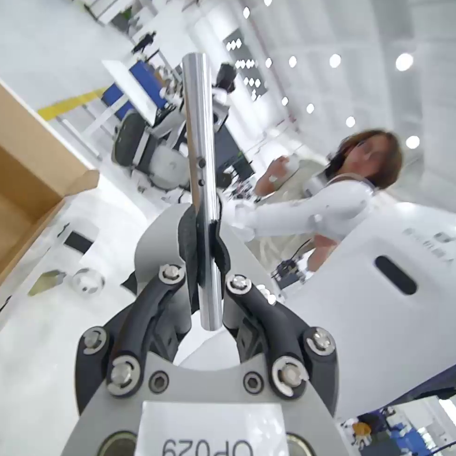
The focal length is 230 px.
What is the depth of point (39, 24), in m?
2.399
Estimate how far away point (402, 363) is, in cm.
27.4
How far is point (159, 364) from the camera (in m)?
0.061
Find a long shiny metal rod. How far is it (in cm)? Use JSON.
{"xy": [196, 72], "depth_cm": 11.5}
